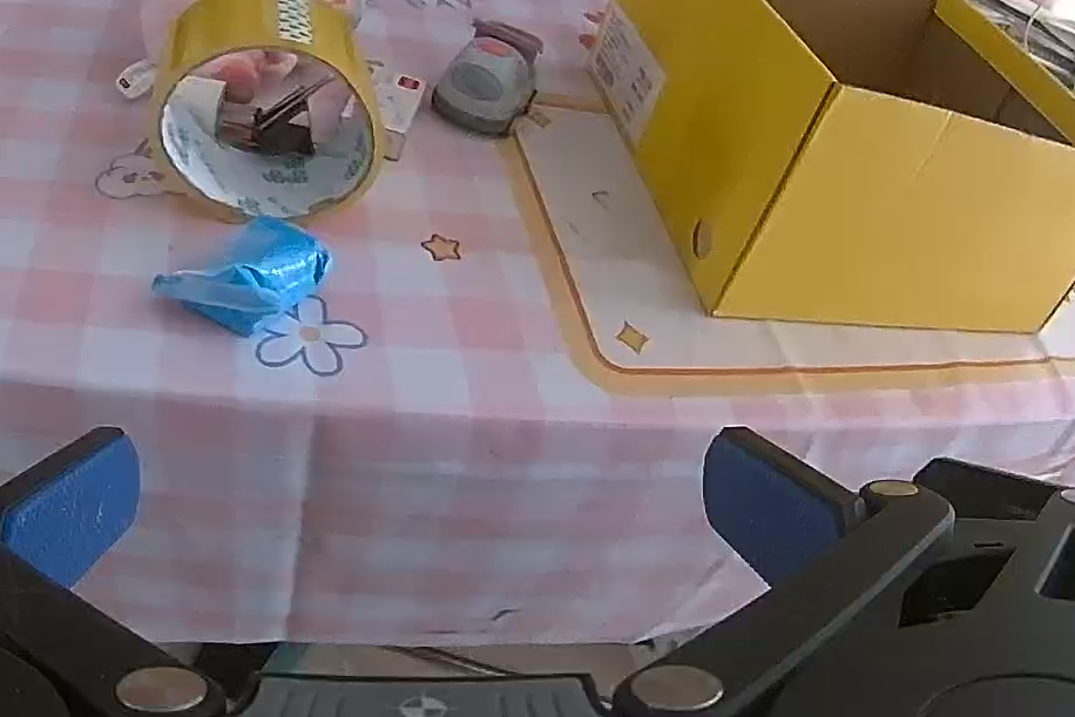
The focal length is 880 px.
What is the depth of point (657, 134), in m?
0.424
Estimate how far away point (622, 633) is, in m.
0.425
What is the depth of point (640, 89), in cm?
44.8
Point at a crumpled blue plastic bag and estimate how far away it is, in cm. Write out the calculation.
Pixel: (242, 277)
Endpoints: (193, 315), (318, 240)
Size in the image = sqrt((318 - 193)^2 + (315 - 240)^2) = 146 px
Actual size: about 5.1 cm
Depth = focal length * actual size / size in the image = 880 * 5.1 / 146 = 30.7 cm
